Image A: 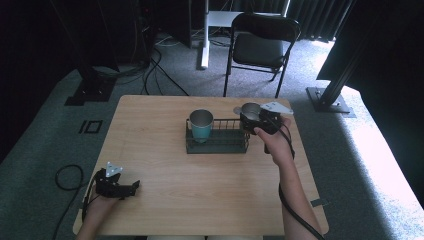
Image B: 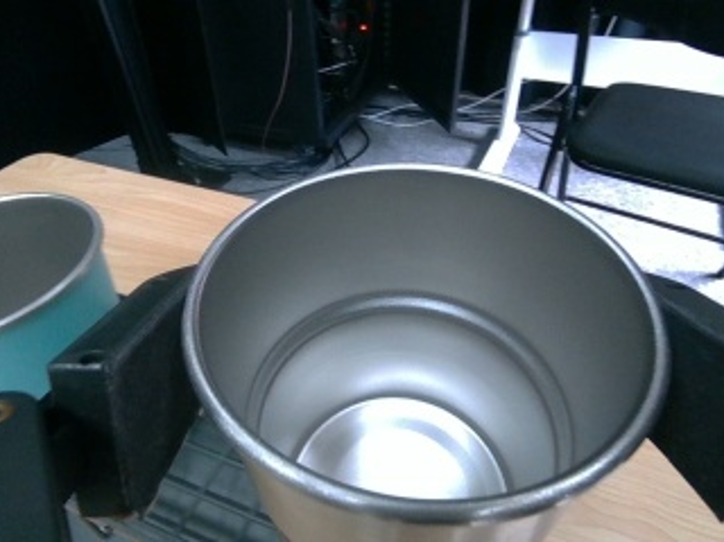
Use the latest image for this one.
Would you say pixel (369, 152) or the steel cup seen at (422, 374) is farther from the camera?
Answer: pixel (369, 152)
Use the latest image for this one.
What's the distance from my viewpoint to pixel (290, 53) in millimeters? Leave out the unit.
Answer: 1486
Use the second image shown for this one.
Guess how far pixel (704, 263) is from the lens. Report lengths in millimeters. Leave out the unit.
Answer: 1285
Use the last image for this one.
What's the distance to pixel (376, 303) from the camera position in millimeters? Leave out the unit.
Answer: 125
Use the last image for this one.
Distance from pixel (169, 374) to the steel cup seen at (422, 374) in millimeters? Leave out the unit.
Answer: 74
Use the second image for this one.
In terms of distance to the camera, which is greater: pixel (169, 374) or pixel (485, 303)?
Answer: pixel (485, 303)
